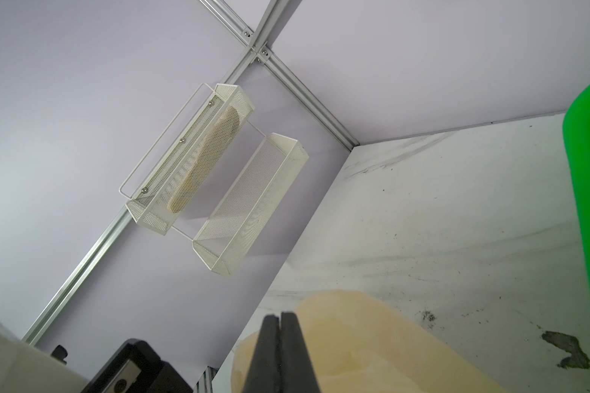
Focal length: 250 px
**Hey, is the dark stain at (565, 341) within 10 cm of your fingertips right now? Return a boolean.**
False

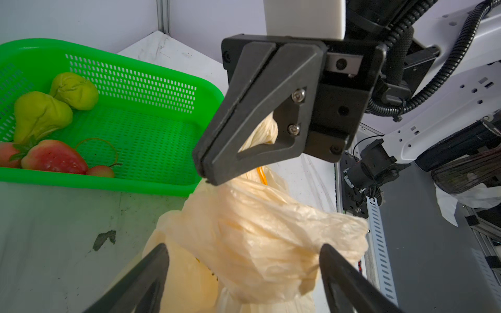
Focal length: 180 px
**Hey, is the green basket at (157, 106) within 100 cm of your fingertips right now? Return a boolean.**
True

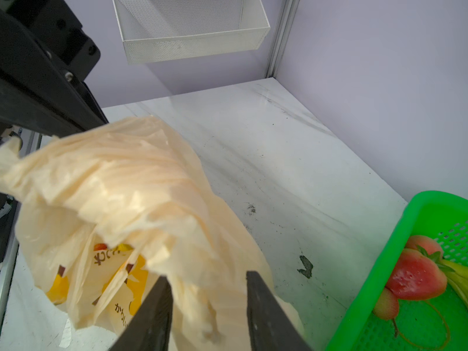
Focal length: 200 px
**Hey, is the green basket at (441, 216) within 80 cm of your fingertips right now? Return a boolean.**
True

